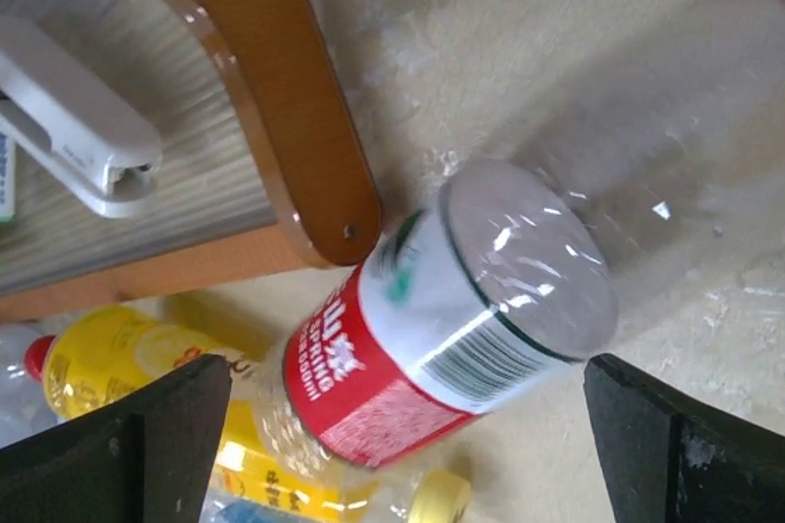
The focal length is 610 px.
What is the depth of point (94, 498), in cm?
8.7
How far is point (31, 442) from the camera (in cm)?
9.1
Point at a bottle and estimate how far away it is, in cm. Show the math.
Pixel: (379, 377)
Edges: (556, 111), (687, 274)
Size in pixels = sqrt((687 - 556)^2 + (274 - 111)^2) = 209 px
Real size: about 6.1 cm
Distance from the camera = focal length * real size / size in pixels = 610 * 6.1 / 209 = 17.8 cm
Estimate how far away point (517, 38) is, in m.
0.175
